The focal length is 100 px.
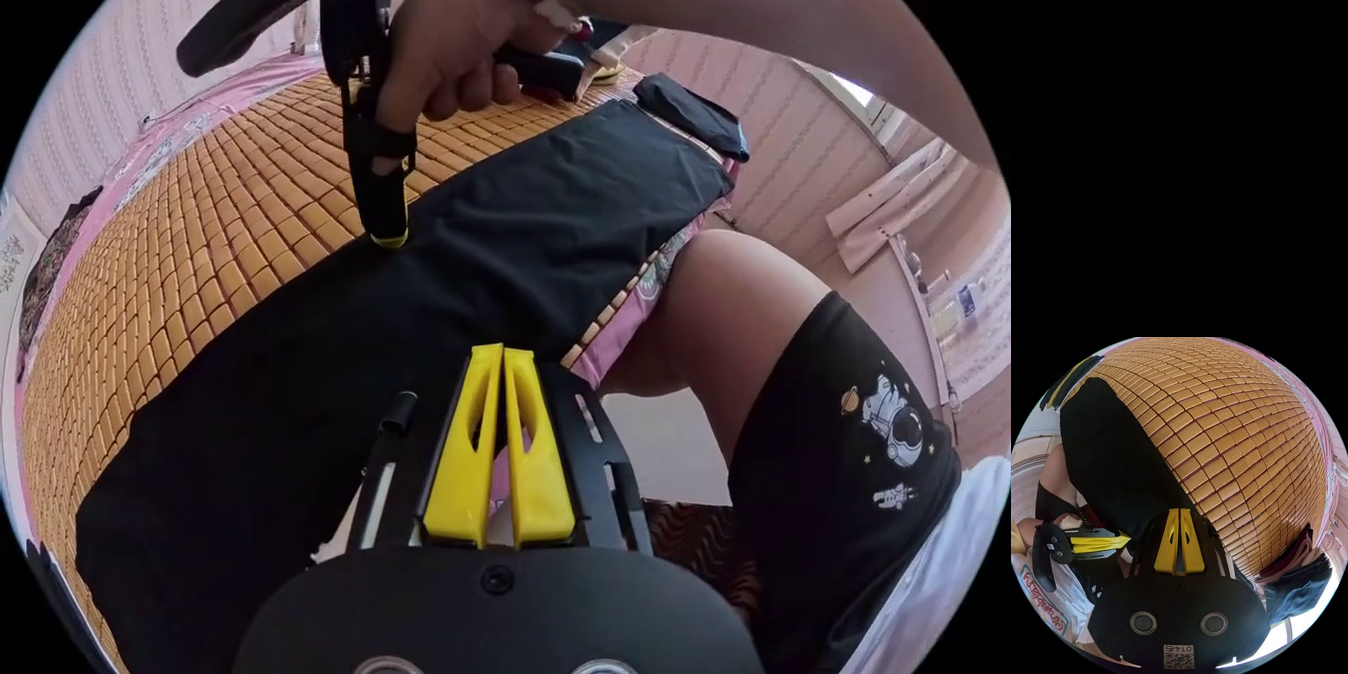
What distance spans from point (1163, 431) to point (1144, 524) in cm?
20.4

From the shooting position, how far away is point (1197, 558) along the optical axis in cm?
6.5

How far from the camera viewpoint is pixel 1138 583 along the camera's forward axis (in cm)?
4.4

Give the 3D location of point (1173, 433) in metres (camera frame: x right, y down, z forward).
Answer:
(-0.011, -0.144, 0.155)

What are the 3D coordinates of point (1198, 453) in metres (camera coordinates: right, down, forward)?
(0.036, -0.104, 0.167)

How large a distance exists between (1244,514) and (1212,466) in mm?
133

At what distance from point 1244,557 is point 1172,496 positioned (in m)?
0.283

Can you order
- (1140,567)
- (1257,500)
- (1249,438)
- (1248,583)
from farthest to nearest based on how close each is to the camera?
1. (1248,583)
2. (1257,500)
3. (1249,438)
4. (1140,567)

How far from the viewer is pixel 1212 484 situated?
0.612 feet

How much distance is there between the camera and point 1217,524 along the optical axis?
0.699ft

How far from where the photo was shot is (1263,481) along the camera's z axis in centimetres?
17.1

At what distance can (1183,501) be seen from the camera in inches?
7.86

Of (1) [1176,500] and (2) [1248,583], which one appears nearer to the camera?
(1) [1176,500]

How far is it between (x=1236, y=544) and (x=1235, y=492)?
14.2 centimetres

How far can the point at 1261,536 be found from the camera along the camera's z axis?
217 mm

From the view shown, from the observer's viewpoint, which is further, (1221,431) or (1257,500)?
(1257,500)

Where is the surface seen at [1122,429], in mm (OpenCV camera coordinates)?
(-121, -169, 147)

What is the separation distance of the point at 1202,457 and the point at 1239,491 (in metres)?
0.103

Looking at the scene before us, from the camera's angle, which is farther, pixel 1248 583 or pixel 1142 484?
pixel 1248 583

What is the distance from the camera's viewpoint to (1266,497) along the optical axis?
7.15 inches

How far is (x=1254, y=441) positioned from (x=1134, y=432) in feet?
0.828

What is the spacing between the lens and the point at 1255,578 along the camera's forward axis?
30.0cm

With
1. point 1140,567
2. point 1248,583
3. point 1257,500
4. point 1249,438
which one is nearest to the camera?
point 1140,567
